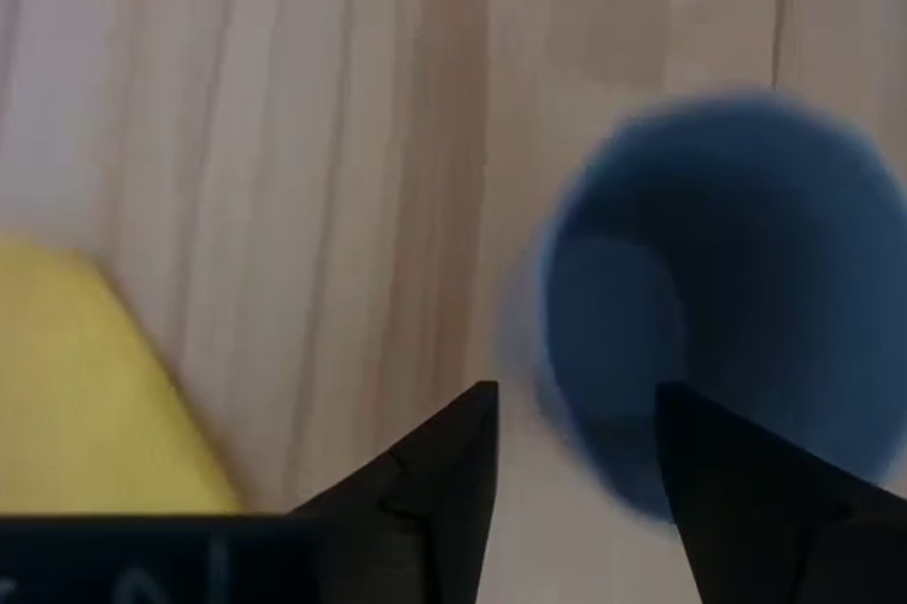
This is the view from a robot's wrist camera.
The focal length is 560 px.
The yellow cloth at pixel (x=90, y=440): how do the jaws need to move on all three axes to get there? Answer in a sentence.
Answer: To bring the fingertips to the yellow cloth, the gripper must move 132 millimeters to the left, 28 millimeters down and 34 millimeters forward.
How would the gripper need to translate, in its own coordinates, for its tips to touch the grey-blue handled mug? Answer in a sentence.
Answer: Reaching the grey-blue handled mug means the fingers travel 50 millimeters to the right, 11 millimeters up and 71 millimeters forward.
